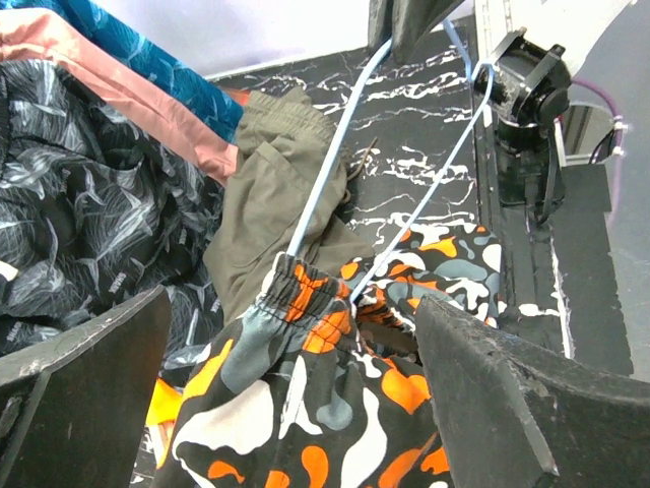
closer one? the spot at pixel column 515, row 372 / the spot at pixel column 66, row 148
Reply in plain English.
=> Between the spot at pixel column 515, row 372 and the spot at pixel column 66, row 148, the one closer to the camera is the spot at pixel column 515, row 372.
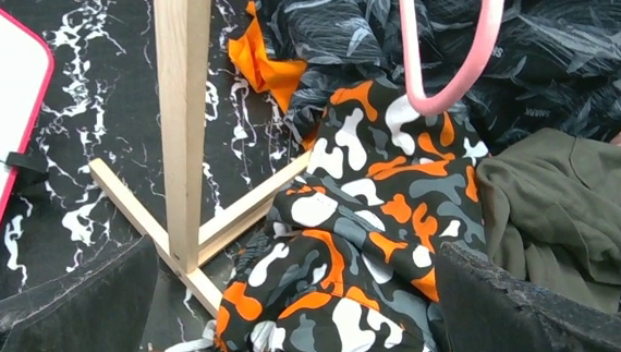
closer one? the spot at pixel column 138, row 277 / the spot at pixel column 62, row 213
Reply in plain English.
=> Between the spot at pixel column 138, row 277 and the spot at pixel column 62, row 213, the one closer to the camera is the spot at pixel column 138, row 277.
